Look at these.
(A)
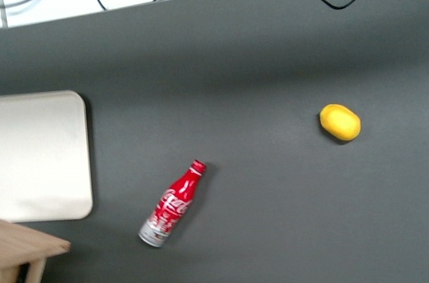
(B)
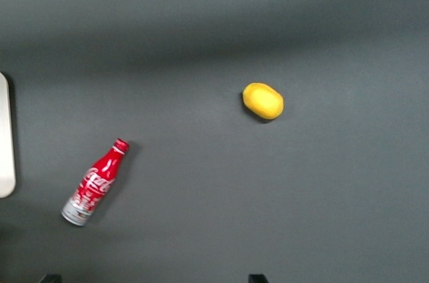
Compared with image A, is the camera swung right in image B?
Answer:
yes
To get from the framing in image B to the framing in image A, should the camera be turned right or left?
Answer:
left
